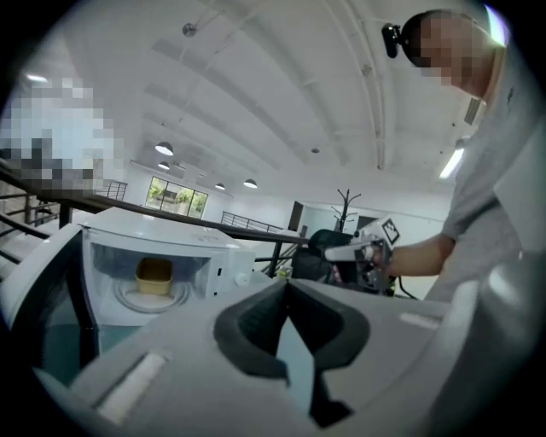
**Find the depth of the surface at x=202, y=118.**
2.79 meters

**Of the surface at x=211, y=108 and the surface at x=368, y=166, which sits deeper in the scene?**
the surface at x=368, y=166

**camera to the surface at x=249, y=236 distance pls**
0.86 meters

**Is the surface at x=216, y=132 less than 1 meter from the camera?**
nope

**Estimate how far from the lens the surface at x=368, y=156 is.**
2.95 meters

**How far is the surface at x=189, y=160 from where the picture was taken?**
4.77 meters

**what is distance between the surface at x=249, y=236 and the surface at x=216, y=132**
4.20 meters

